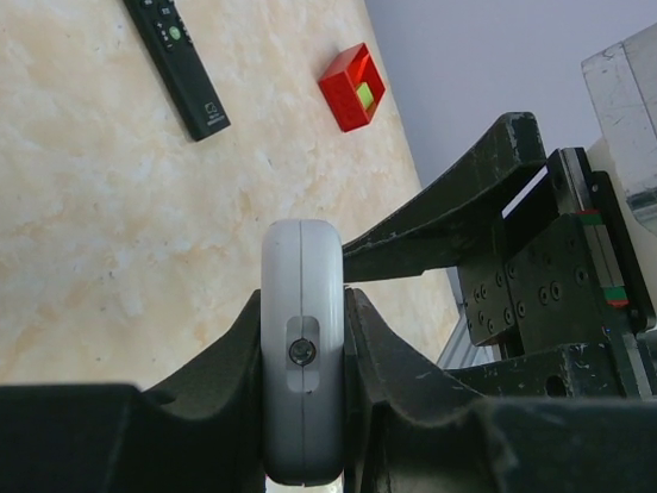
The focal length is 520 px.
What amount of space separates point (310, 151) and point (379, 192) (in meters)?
0.153

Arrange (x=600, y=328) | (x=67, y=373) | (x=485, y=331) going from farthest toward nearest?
(x=67, y=373), (x=485, y=331), (x=600, y=328)

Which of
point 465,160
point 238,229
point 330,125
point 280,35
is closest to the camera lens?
point 465,160

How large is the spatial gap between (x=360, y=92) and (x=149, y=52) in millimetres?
296

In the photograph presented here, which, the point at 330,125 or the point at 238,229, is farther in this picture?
the point at 330,125

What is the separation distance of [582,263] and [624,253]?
0.013 metres

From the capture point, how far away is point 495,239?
20.4 cm

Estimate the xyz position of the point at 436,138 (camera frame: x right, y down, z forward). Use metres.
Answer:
(0.165, -0.167, 0.795)

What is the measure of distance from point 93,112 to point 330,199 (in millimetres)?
267

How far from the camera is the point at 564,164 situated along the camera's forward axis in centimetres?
16.6

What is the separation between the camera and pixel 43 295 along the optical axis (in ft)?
0.797

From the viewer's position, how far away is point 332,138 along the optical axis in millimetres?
548

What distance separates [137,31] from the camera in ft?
1.083

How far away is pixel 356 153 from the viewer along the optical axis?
0.595 metres

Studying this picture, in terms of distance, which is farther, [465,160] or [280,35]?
[280,35]

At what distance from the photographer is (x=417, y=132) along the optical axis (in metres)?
0.804

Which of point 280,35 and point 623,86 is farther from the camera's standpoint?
point 280,35

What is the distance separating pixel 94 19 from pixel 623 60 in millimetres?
297

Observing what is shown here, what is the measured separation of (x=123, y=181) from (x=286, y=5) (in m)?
0.315

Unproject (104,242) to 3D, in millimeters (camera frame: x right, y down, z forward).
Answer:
(-124, -2, 279)

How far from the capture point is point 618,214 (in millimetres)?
154

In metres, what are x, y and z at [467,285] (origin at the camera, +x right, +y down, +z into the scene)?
(0.063, 0.017, 0.235)

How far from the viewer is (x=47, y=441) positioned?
32mm
